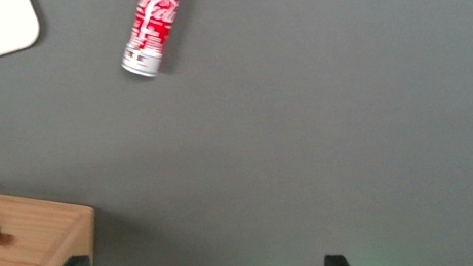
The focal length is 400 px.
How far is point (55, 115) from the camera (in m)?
0.639
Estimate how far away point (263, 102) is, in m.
0.636
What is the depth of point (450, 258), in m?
0.729
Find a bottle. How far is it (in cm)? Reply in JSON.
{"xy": [158, 2], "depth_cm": 54.1}
